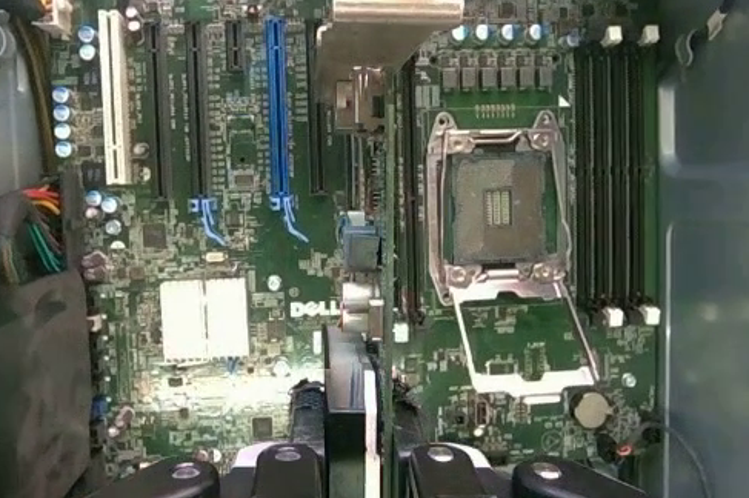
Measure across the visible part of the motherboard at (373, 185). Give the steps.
Actual span: about 30.1 cm
Opposite edges: (86, 196), (654, 175)
Apparent span = sqrt((654 - 86)^2 + (196 - 175)^2) = 568 px
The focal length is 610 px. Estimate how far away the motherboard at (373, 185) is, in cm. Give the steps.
Depth = focal length * actual span / apparent span = 610 * 30.1 / 568 = 32.3 cm
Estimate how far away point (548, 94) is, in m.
0.323
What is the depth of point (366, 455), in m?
0.128
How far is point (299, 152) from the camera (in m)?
0.316
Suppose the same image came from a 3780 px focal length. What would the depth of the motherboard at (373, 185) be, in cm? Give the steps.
Depth = focal length * actual span / apparent span = 3780 * 30.1 / 568 = 200.3 cm
